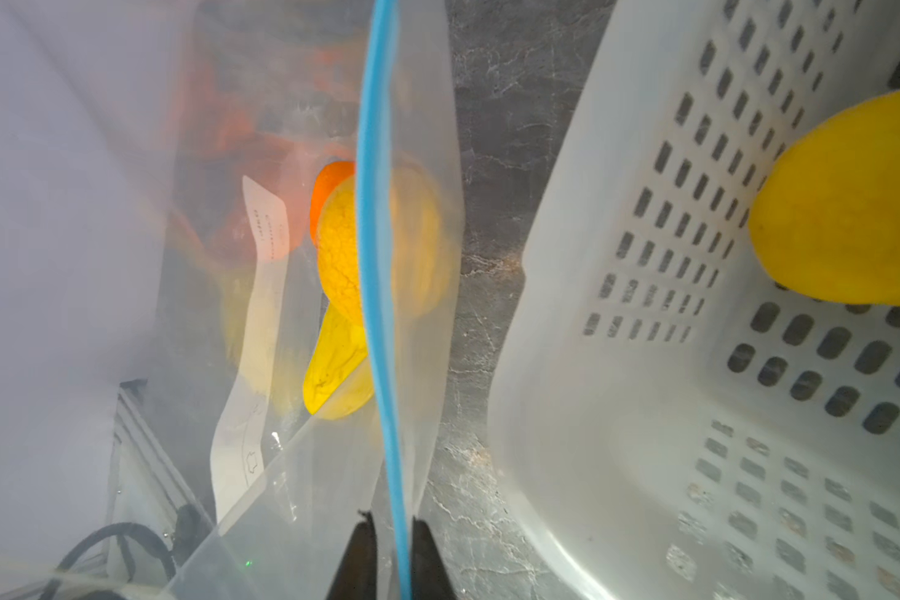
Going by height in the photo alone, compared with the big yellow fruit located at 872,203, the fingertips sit lower.
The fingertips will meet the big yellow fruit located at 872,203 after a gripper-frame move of 4.7 inches right, 2.5 inches up and 1.5 inches forward.
